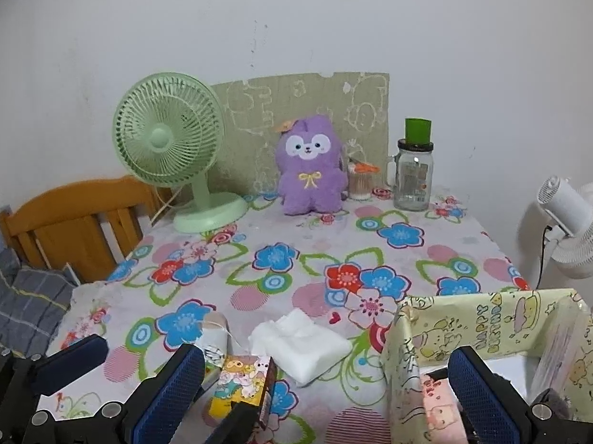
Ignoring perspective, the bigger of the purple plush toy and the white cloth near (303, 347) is the purple plush toy.
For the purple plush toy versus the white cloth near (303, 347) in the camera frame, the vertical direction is up.
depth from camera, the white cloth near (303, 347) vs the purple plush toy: closer
